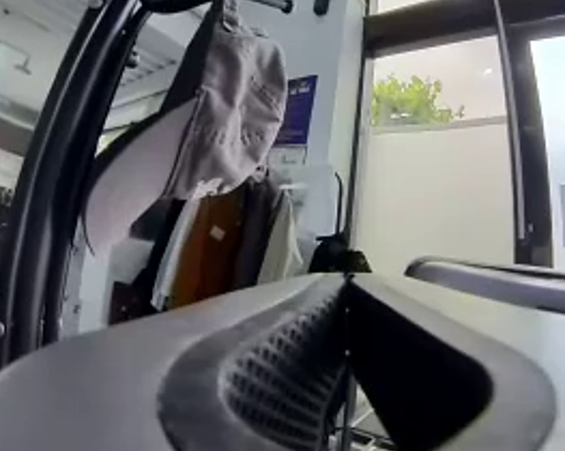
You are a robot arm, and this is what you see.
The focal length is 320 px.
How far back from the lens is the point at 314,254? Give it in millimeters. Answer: 1417
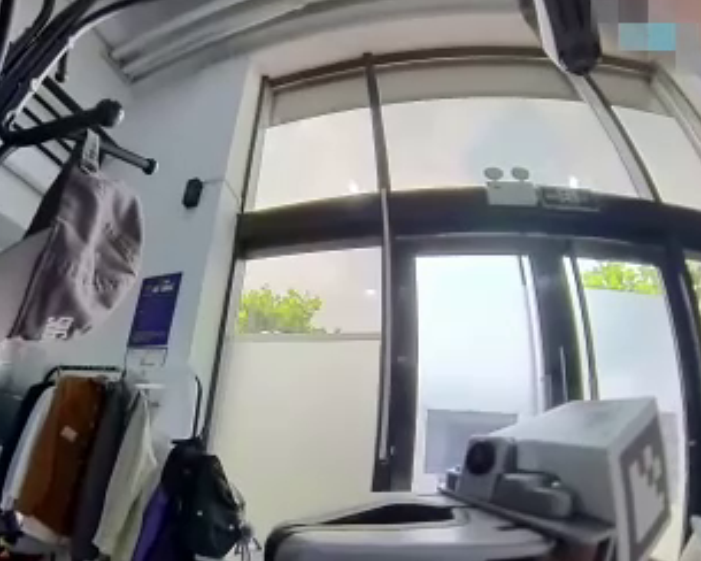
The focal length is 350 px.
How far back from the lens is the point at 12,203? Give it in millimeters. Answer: 1506
